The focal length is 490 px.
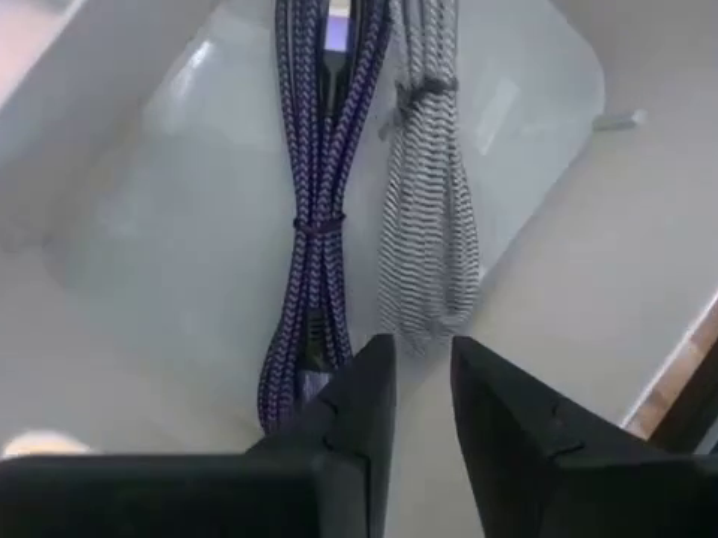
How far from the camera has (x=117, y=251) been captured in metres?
0.152

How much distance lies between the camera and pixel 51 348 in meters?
0.152

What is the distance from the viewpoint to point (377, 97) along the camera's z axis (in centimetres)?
16.1

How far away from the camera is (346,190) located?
0.164 meters

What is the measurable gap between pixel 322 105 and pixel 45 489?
13.5cm

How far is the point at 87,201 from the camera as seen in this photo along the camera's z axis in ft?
0.490

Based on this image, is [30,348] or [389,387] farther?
[30,348]

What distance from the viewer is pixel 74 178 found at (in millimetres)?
144

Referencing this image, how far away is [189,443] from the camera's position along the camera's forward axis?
166mm

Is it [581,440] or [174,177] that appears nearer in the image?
[581,440]

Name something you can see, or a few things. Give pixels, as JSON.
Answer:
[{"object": "dark purple cable", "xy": [322, 224]}, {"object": "grey-and-white braided cable", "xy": [431, 224]}]

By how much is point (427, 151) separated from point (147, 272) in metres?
0.095

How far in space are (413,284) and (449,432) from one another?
4.6 cm

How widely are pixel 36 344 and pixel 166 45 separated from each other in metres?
0.098

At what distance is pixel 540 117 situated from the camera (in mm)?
173

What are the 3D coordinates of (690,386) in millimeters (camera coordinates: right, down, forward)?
(147, 52, 206)

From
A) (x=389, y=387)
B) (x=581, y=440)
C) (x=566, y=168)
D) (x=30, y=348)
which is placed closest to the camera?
(x=581, y=440)

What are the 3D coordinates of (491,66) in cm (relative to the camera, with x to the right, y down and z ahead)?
(4.7, -7.1, 16.8)
